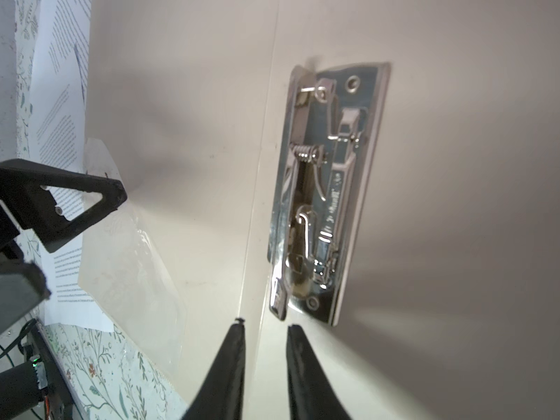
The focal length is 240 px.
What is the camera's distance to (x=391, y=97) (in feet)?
0.290

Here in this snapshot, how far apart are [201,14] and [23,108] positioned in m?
0.489

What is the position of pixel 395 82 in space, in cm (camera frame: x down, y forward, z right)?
(-4.4, 8.7, 4.2)

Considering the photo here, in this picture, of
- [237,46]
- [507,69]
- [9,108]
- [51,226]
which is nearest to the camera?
[507,69]

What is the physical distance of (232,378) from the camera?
6.7cm

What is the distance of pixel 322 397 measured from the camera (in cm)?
6.1

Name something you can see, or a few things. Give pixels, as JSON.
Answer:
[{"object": "clear plastic pocket", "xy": [128, 261]}]

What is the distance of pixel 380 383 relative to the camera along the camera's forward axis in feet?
0.324

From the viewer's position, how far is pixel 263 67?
114mm

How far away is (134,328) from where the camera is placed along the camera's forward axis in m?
0.205

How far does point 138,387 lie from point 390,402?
0.730 feet

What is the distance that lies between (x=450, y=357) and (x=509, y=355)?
16 mm

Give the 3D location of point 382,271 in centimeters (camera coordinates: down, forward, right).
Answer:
(2.3, 9.6, 4.0)

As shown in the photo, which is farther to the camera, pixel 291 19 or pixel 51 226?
pixel 51 226

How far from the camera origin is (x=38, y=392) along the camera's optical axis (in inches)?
13.08

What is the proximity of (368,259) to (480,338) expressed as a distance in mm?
40

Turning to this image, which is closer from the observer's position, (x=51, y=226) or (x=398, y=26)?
(x=398, y=26)

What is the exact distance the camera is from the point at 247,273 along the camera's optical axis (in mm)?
129
